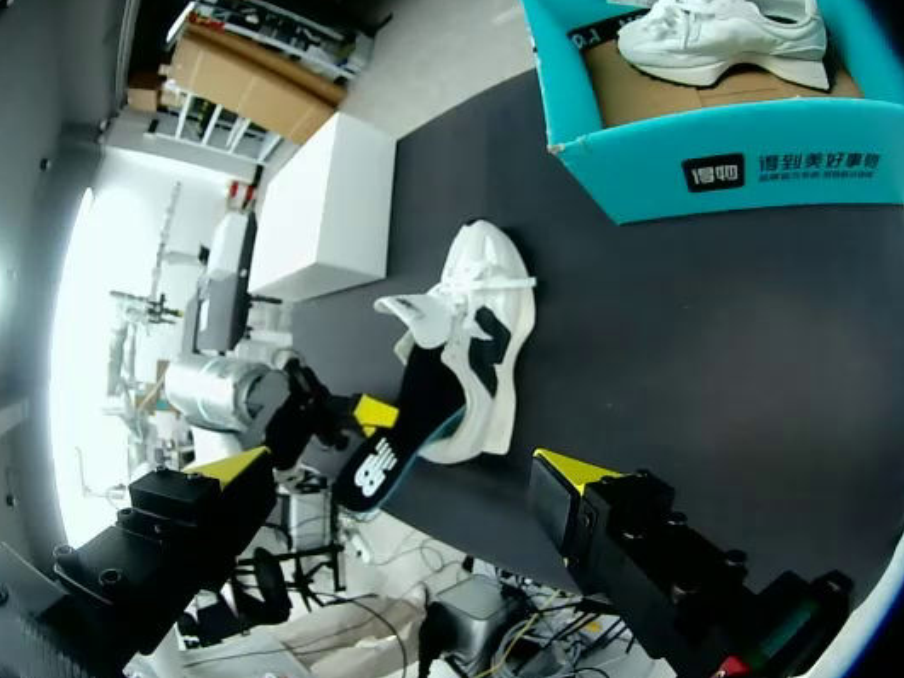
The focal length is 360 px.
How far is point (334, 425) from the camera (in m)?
0.39
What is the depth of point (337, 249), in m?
0.57
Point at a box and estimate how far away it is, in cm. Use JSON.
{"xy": [206, 67], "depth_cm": 226.7}
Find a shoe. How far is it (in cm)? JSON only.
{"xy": [475, 314], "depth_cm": 37.9}
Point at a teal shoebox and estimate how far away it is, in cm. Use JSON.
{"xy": [646, 157], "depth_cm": 20.3}
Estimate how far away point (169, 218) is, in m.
3.35
